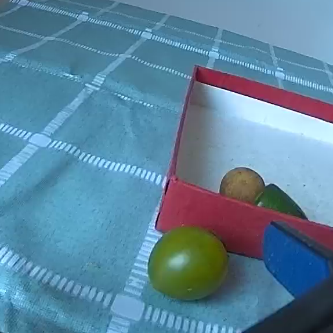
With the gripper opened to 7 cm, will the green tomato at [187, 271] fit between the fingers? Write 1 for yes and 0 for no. 1
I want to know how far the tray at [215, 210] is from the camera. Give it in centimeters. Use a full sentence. The camera sees the tray at [215, 210] at a depth of 20.2 cm.
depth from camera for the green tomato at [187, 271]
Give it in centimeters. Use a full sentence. The camera sees the green tomato at [187, 271] at a depth of 17.0 cm.
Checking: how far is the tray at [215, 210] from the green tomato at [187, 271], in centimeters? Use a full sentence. From the tray at [215, 210] to the green tomato at [187, 271] it is 4.2 cm.
